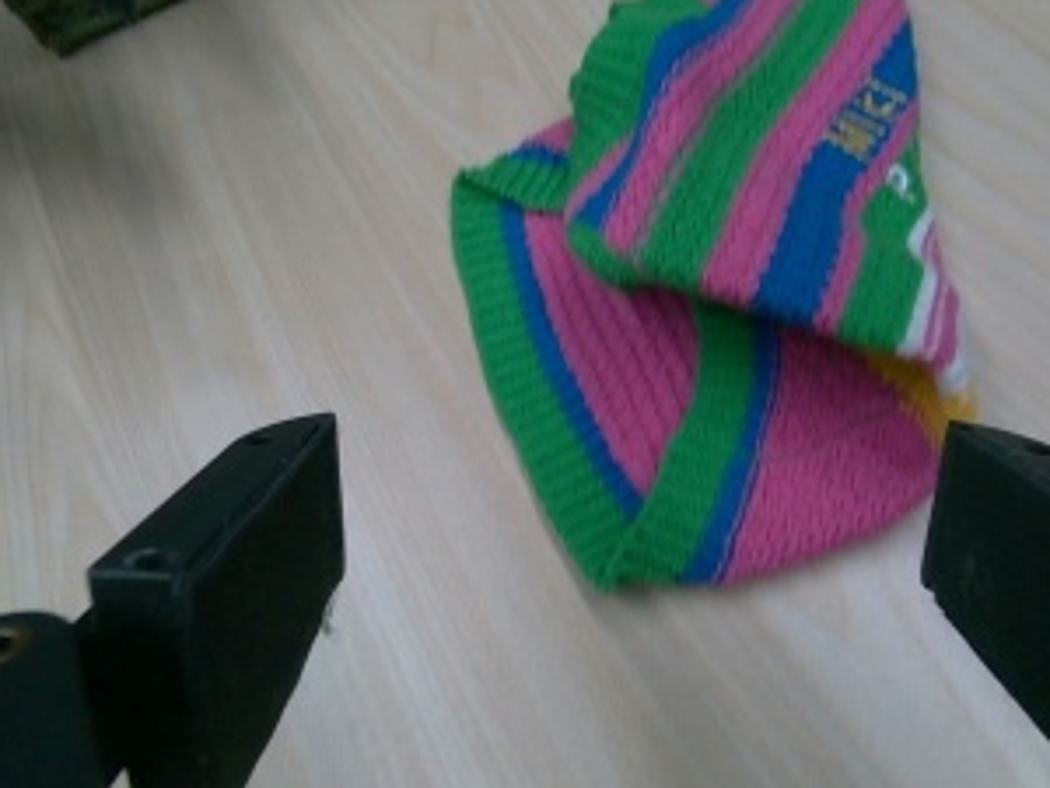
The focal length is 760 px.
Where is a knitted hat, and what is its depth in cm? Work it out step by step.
Position in the image: (722, 443)
Edge pixels: (475, 322), (934, 243)
Span in the image = sqrt((934 - 475)^2 + (322 - 243)^2) = 466 px
Physical span: about 13.3 cm
Depth = focal length * physical span / span in the image = 760 * 13.3 / 466 = 21.7 cm
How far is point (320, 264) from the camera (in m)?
0.257
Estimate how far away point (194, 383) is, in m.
0.244
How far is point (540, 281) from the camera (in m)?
0.235
